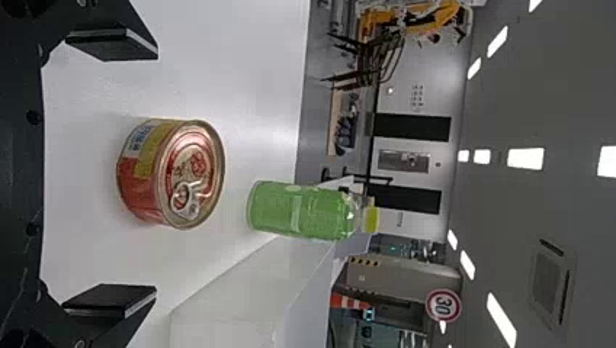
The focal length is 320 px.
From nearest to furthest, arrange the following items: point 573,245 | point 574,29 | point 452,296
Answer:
point 573,245 < point 574,29 < point 452,296

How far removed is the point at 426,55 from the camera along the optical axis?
1012.8 centimetres

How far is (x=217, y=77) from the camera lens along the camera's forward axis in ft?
0.979

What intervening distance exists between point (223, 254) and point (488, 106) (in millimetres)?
7879

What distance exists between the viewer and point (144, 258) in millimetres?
230

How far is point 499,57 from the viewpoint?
21.636 feet

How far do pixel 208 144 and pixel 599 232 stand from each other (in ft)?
12.073

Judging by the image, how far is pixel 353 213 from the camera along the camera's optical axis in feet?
1.171

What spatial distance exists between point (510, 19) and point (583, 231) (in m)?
4.866

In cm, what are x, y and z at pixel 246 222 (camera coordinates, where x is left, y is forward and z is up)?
(7.5, 38.1, -6.0)

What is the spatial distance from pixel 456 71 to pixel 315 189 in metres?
11.109

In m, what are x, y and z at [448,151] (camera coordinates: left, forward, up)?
(-4.533, 10.167, 0.696)

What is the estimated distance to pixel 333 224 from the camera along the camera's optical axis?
1.150 ft

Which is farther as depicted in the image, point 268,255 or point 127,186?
point 268,255

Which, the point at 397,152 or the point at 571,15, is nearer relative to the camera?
the point at 571,15

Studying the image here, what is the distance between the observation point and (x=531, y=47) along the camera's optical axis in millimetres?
4859

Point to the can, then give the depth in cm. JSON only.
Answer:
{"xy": [170, 174], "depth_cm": 19.6}

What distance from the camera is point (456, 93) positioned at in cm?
994.9
